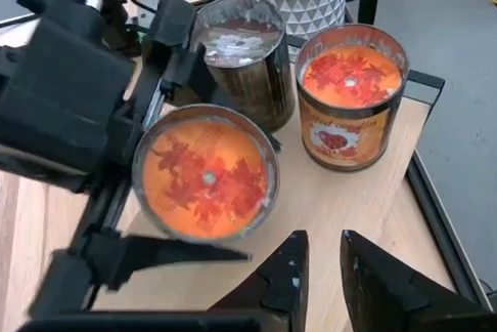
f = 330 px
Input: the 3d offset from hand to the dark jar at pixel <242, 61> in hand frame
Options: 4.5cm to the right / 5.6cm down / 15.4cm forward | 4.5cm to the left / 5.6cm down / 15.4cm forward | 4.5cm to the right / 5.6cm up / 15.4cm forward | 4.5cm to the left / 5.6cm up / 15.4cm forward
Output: 4.5cm to the left / 5.6cm up / 15.4cm forward
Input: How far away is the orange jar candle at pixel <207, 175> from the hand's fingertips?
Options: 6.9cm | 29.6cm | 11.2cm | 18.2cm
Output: 11.2cm
